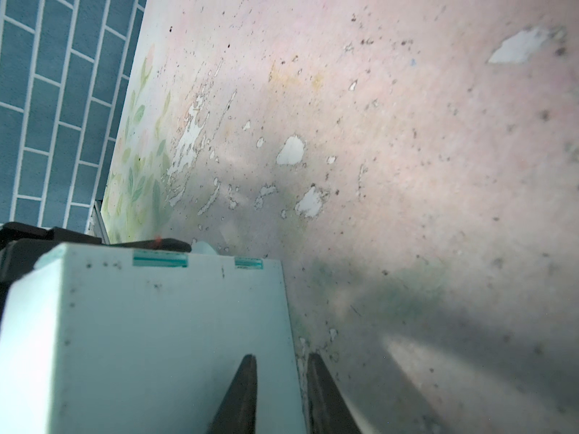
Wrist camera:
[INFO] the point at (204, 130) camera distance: 23.2 cm.
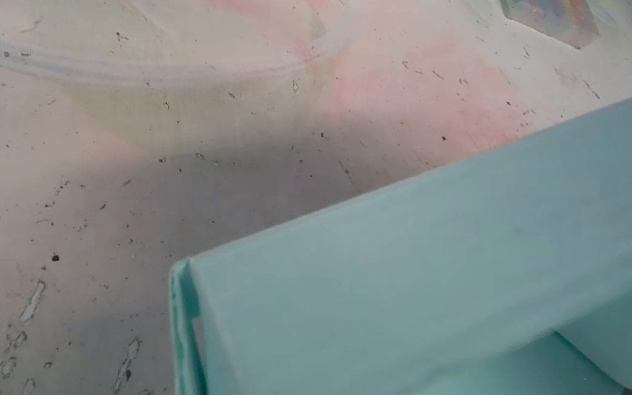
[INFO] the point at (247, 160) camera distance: 23.1 cm.
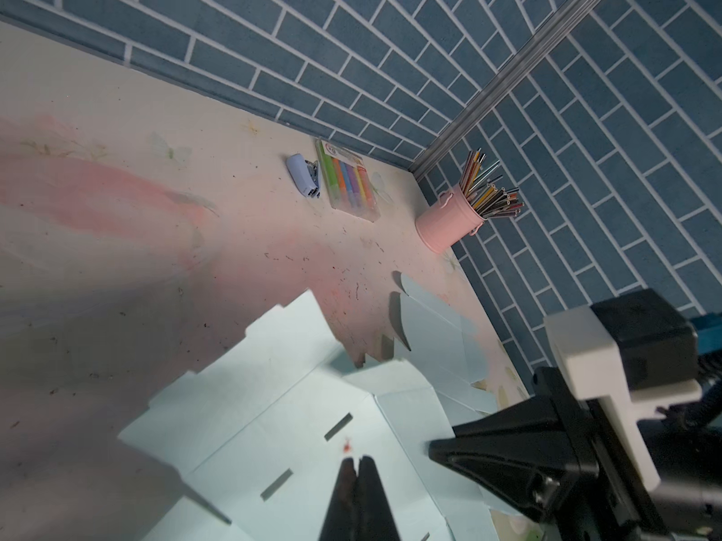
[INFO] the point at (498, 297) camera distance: 74.3 cm.
